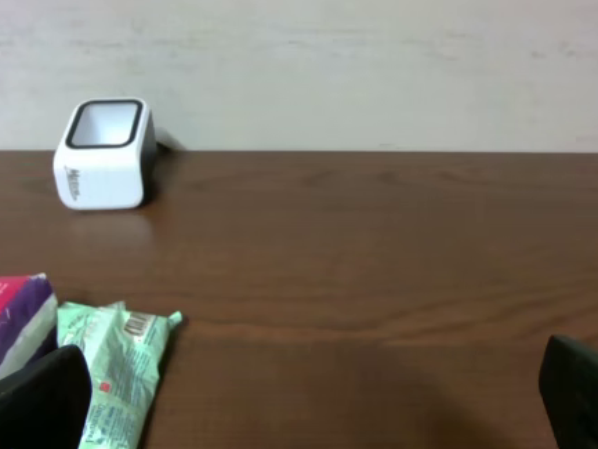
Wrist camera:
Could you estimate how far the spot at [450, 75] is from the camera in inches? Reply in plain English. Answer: About 21.8 inches from the camera.
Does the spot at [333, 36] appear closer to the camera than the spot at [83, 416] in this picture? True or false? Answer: False.
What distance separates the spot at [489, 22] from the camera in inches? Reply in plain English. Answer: Close to 20.6 inches.
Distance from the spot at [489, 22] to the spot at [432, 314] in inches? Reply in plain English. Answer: Somewhere around 15.0 inches.
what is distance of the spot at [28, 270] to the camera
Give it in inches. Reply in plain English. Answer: Around 15.4 inches.
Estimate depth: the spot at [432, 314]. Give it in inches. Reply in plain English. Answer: Estimated at 13.2 inches.
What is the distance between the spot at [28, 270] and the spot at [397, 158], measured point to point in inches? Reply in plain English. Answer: That's roughly 17.1 inches.
